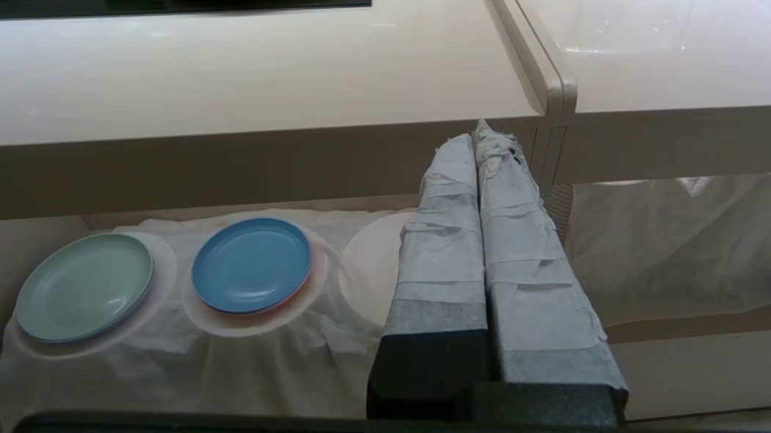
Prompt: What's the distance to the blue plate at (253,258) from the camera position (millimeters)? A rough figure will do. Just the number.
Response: 827

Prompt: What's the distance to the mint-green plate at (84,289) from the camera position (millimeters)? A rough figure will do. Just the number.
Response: 779

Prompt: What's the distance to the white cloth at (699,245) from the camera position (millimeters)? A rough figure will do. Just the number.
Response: 786

